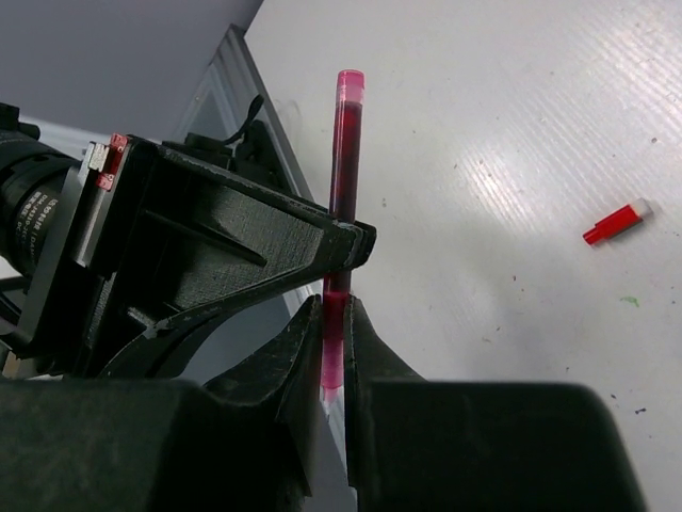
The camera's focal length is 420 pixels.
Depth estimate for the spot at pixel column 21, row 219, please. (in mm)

165mm.

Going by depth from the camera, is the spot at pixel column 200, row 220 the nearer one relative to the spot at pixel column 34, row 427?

No.

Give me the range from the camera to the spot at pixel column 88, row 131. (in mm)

713mm.

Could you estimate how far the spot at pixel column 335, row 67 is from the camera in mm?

484mm.

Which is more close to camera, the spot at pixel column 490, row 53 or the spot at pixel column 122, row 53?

The spot at pixel column 490, row 53.

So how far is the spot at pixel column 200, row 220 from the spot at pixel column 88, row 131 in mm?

708mm.

